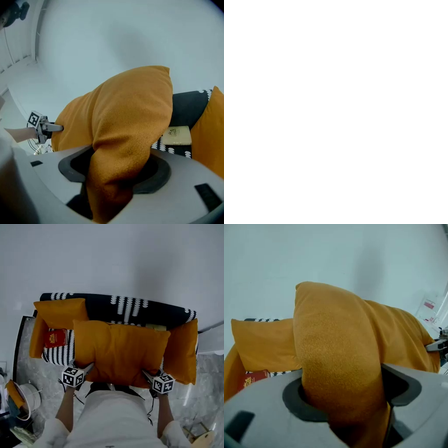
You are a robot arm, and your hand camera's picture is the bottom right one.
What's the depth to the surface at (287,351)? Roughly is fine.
Approx. 49 cm.
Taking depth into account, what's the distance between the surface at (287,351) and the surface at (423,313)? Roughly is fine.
Approx. 165 cm.
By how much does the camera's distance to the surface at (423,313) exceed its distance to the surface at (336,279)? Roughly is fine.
Approx. 21 cm.
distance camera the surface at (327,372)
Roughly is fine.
Approx. 6 cm.
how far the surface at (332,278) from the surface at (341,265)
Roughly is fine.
Approx. 11 cm.
